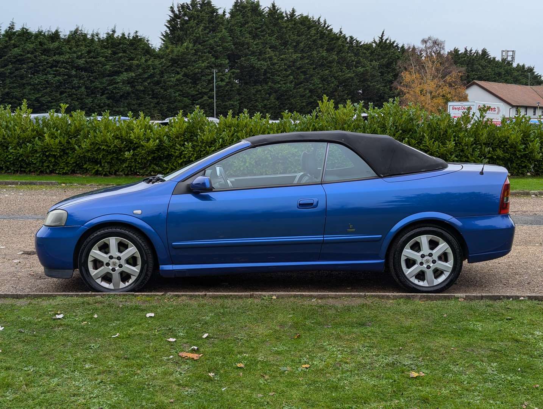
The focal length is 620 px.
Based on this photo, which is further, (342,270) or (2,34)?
(2,34)

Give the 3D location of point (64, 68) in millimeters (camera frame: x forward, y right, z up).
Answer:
(50625, -16920, 11130)

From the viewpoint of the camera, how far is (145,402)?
3.48m

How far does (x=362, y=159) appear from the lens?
6016mm

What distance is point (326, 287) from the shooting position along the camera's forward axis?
632 cm

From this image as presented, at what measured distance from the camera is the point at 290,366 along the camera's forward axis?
3.98 meters

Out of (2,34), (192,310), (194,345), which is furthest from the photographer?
(2,34)

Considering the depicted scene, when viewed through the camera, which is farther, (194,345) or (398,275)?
(398,275)

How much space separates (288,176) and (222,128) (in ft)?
39.1

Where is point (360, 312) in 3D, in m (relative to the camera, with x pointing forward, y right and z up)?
(5.12, 0.74, -0.89)

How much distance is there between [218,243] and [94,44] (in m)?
51.6

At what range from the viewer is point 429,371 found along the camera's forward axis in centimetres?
389

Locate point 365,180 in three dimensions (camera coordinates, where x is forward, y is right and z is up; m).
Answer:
(5.90, 0.90, 0.23)

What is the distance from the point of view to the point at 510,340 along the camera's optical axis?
4457 millimetres

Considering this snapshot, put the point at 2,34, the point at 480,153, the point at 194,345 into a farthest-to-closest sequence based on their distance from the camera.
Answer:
1. the point at 2,34
2. the point at 480,153
3. the point at 194,345

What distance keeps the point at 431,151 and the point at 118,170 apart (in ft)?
29.5

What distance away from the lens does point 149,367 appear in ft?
13.0

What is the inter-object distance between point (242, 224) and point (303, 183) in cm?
71

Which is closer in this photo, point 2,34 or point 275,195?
point 275,195

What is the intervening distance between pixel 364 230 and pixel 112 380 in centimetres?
286

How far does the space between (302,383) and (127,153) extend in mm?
14744

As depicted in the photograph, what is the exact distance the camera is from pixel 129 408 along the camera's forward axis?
341cm

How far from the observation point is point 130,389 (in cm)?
364
